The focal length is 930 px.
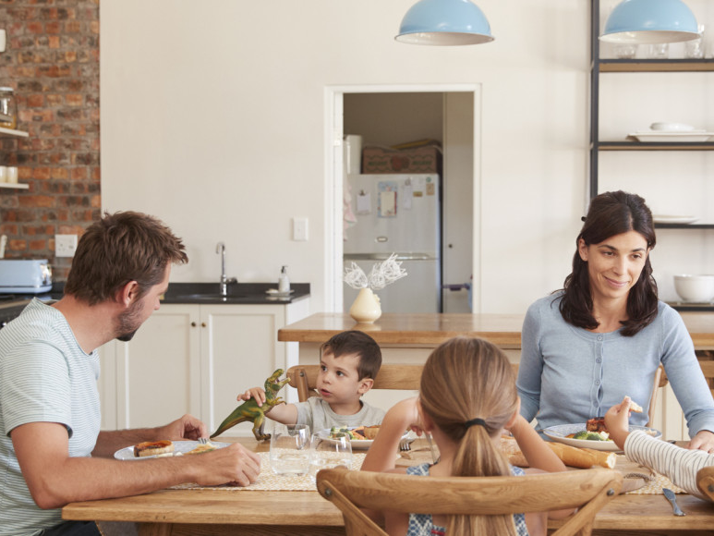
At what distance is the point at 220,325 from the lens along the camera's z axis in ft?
15.2

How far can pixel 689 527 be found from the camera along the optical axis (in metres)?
1.46

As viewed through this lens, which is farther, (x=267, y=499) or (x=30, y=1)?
(x=30, y=1)

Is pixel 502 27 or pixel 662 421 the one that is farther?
pixel 502 27

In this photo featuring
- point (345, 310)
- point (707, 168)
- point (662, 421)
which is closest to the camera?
point (662, 421)

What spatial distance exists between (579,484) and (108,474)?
801 mm

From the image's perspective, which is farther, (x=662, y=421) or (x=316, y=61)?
(x=316, y=61)

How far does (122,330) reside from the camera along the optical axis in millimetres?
1845

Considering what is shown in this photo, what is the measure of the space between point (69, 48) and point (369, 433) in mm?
3878

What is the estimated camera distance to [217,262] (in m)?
5.12

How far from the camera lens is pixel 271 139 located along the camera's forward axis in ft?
16.5

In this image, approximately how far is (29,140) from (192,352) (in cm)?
157

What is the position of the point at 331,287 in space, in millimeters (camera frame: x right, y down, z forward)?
(-137, 108, 5083)

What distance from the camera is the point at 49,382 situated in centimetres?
165

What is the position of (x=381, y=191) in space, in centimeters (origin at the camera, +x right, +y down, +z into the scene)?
(18, -55, 679)

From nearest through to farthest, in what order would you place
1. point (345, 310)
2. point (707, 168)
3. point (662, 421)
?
point (662, 421), point (707, 168), point (345, 310)

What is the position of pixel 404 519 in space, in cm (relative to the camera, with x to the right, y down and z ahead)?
(7, 38, 139)

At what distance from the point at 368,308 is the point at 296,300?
1.36m

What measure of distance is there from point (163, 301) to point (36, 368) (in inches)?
121

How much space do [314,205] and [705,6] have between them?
2259 millimetres

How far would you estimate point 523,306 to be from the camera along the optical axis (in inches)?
191

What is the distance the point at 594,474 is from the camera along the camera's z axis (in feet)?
4.21

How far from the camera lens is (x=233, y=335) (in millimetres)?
4633
